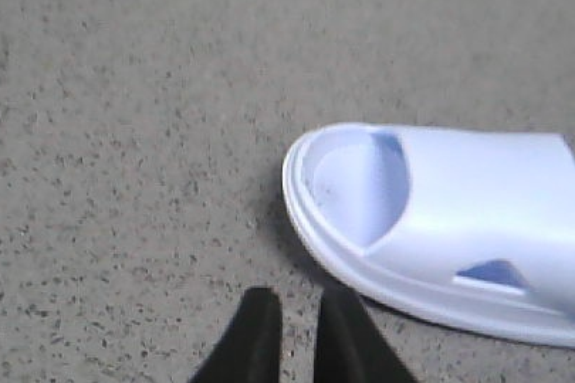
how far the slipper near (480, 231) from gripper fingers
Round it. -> 17 centimetres
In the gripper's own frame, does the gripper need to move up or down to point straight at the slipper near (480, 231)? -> down
